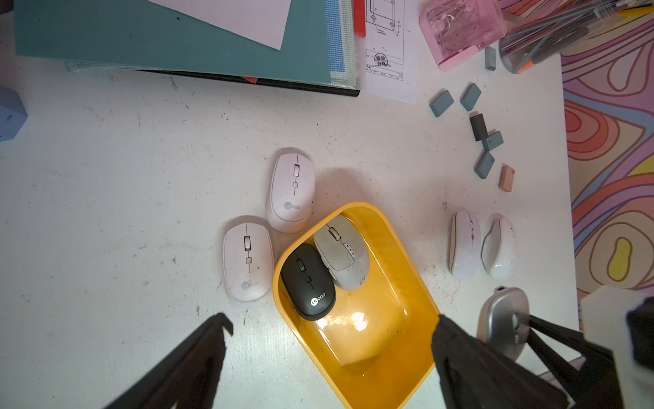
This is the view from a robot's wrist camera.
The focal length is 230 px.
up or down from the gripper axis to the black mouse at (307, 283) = down
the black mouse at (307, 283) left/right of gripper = left
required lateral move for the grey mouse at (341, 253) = right
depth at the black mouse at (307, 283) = 297mm
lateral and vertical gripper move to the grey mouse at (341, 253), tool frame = 18mm right / 100mm down
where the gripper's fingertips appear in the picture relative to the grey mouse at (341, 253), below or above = below
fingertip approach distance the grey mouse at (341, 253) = 172mm
